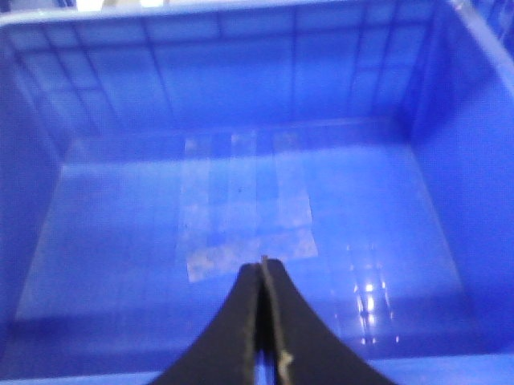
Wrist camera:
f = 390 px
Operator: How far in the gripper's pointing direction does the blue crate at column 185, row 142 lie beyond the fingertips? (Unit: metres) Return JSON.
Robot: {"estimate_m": 0.340}
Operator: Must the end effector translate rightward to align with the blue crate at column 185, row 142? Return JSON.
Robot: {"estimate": false}
